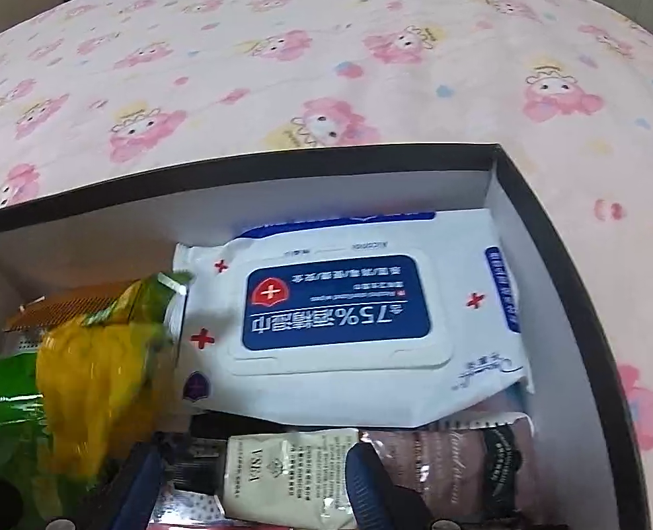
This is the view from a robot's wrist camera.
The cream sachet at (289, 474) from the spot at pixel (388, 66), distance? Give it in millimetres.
About 386 millimeters.
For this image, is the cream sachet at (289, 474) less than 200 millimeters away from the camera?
Yes.
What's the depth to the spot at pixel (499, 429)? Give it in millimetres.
About 141 millimeters.
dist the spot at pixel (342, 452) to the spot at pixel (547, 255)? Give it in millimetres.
About 113 millimeters.
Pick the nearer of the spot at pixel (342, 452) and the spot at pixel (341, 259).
The spot at pixel (342, 452).
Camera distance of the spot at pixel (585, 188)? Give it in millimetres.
About 249 millimeters.
